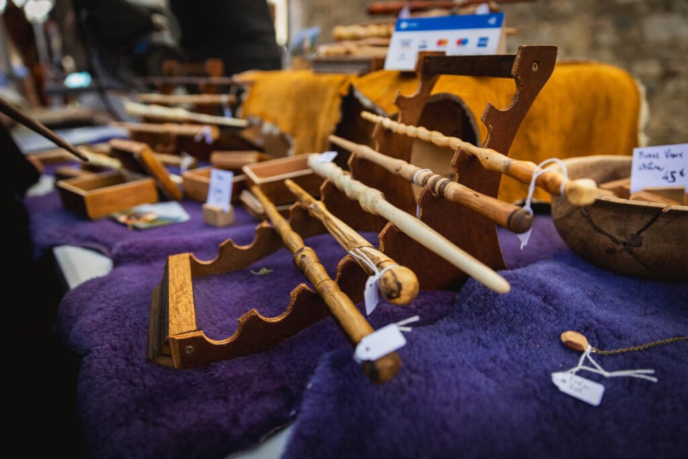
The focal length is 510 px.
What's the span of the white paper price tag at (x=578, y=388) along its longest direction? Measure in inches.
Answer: 1.6 inches or so.
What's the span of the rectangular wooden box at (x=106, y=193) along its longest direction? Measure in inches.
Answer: 6.3 inches or so.
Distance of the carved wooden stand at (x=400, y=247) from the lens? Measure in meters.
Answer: Approximately 0.476 meters.
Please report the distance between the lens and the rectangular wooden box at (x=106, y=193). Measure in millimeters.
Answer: 824 millimeters from the camera.
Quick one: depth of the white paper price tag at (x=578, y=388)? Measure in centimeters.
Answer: Roughly 38.2 centimeters from the viewpoint.
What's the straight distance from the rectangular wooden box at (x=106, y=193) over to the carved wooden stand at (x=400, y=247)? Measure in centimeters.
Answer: Estimated: 56.3 centimeters.
